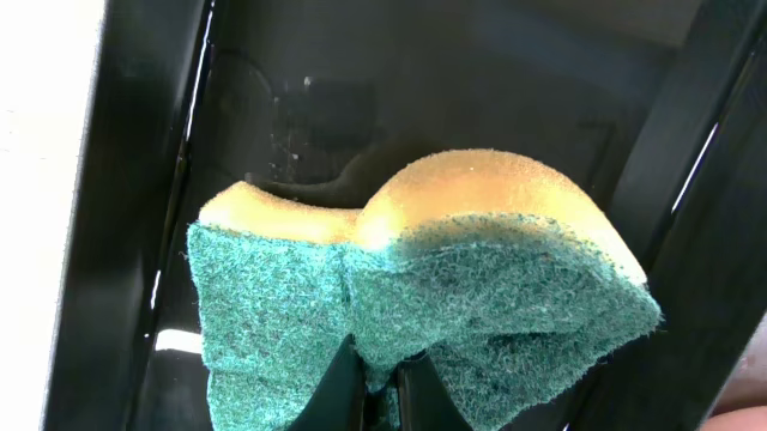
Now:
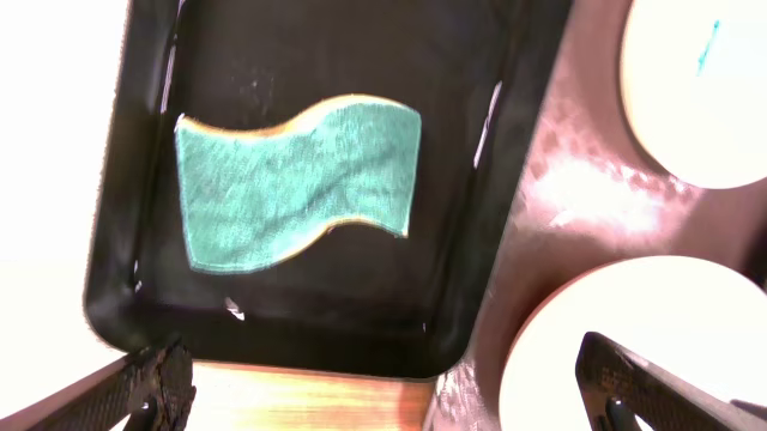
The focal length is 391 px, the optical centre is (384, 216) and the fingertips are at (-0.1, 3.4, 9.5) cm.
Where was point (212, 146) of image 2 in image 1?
[251, 259]
